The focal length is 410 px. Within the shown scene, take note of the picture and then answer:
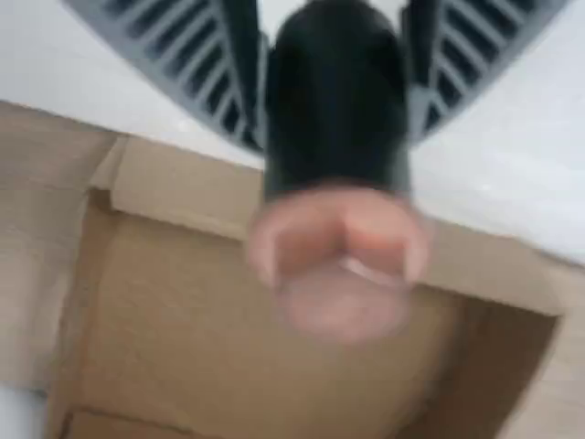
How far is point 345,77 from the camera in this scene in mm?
107

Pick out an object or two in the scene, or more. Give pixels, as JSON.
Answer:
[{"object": "black sleeve", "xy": [333, 111]}]
